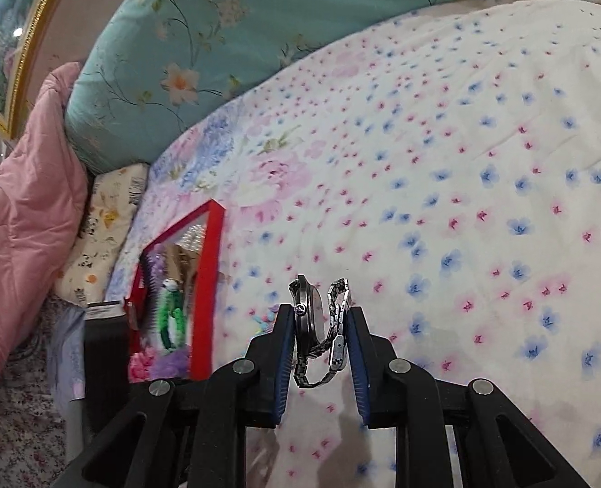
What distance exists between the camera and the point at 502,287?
0.421 feet

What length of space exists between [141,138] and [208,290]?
1.827 feet

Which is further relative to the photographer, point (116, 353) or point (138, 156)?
point (138, 156)

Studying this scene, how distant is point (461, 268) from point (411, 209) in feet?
0.23

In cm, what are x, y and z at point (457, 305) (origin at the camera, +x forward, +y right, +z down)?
(14.3, 9.1, 3.7)

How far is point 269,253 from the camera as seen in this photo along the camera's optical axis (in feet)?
1.00

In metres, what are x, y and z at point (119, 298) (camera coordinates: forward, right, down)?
(0.501, -0.390, 0.117)

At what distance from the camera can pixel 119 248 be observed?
641 millimetres

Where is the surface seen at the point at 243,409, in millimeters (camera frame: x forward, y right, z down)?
(67, -16, 45)

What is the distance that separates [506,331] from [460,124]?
7.30 inches

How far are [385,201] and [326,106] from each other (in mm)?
237

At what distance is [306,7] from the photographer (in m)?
0.35

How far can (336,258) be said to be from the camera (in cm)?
23.4

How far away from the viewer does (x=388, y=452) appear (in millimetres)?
123

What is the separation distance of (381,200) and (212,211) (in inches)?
9.15

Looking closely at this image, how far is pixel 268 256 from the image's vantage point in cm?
30.3

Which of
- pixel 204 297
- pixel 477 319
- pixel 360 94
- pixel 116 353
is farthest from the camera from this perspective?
pixel 360 94

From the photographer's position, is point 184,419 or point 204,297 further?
point 204,297

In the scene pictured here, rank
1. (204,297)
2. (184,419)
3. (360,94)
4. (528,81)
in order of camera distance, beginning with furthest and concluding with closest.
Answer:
(360,94) > (204,297) > (528,81) > (184,419)

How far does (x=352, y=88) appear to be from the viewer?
1.209ft

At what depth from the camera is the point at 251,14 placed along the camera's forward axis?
36.6cm

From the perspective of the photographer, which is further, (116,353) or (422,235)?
(422,235)
